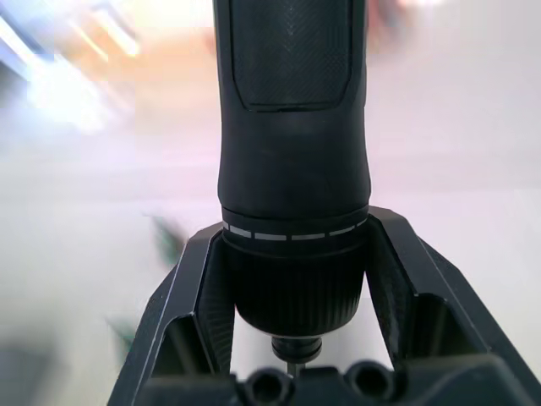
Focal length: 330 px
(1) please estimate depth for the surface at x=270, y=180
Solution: approximately 2.8 inches
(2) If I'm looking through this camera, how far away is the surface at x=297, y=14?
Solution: approximately 2.5 inches
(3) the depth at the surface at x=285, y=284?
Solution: approximately 3.0 inches
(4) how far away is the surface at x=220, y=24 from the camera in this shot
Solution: approximately 2.7 inches
